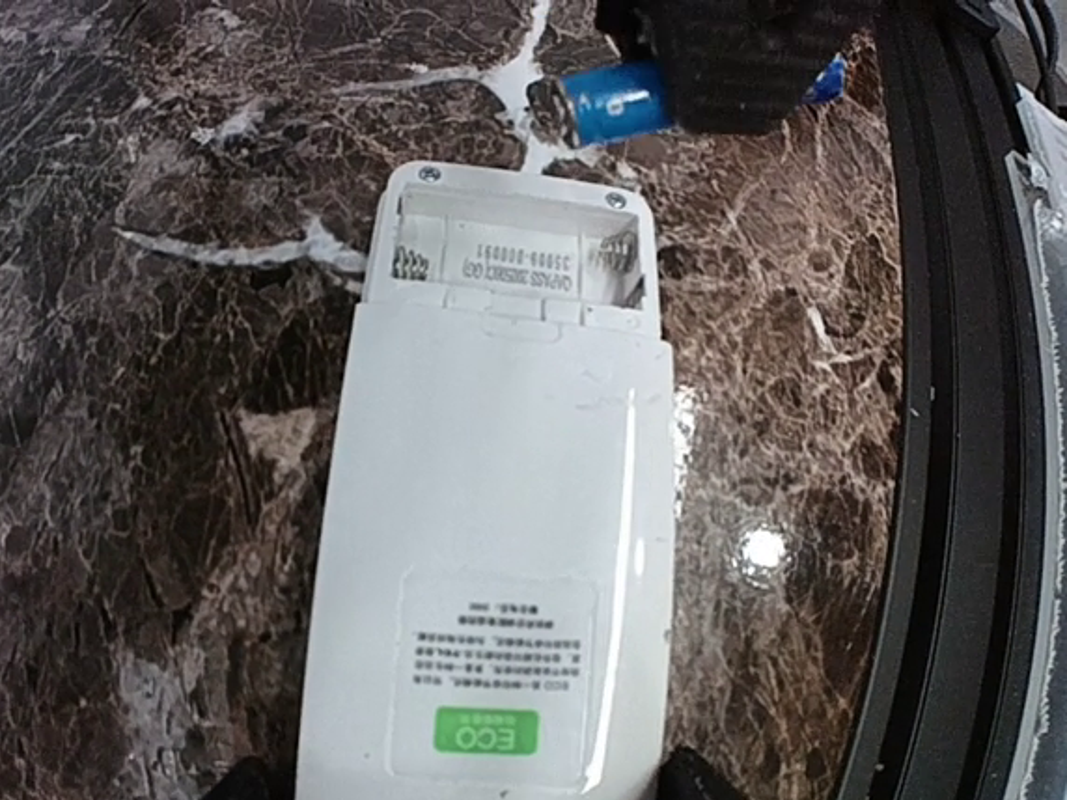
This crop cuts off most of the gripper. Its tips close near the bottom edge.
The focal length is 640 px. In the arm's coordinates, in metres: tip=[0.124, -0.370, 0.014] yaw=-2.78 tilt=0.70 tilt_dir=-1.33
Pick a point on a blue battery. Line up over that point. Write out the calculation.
Blue battery: pixel (612, 103)
Where the gripper would land: (469, 788)
Gap right in the image ≈ 0.015 m
Gap up in the image ≈ 0.086 m
Image right, in the arm's axes = (cos(yaw), sin(yaw)) = (cos(-2.78), sin(-2.78)) = (-0.935, -0.354)
Image up, in the arm's axes = (-sin(yaw), cos(yaw)) = (0.354, -0.935)
Move = gap right × image right + gap up × image up = 0.015 × (-0.935, -0.354) + 0.086 × (0.354, -0.935) = (0.016, -0.086) m
New position = tip + move = (0.124, -0.370) + (0.016, -0.086) = (0.140, -0.456) m
Length of the move = √(0.016² + (-0.086)²) = 0.087 m
Already lined up (within 0.02 m)? 0.087 ≥ 0.02, so no
